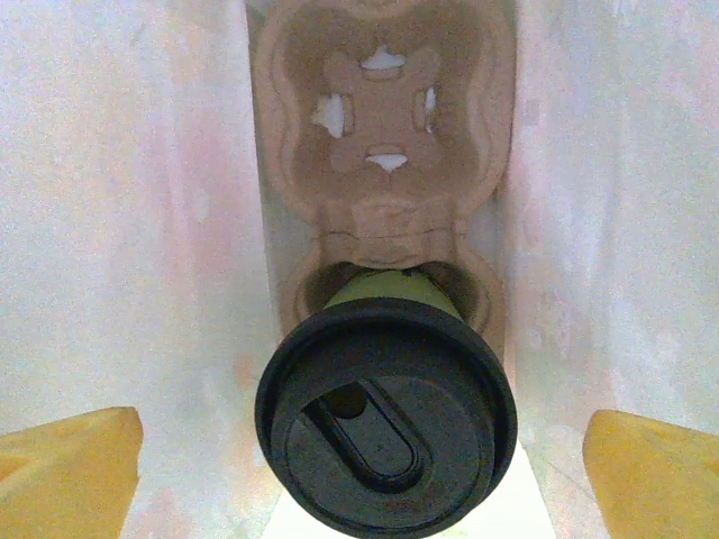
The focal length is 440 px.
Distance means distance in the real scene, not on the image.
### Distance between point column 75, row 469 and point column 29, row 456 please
0.7 cm.

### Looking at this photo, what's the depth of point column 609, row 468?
8.6 cm.

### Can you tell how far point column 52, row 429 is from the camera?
8.0 cm.

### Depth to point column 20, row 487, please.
6.3 cm.

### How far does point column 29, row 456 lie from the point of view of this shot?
7.0 cm.

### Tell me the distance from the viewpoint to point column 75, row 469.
7.3 cm.

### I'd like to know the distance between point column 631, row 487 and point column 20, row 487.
10.0 cm.

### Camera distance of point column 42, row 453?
7.1 cm.

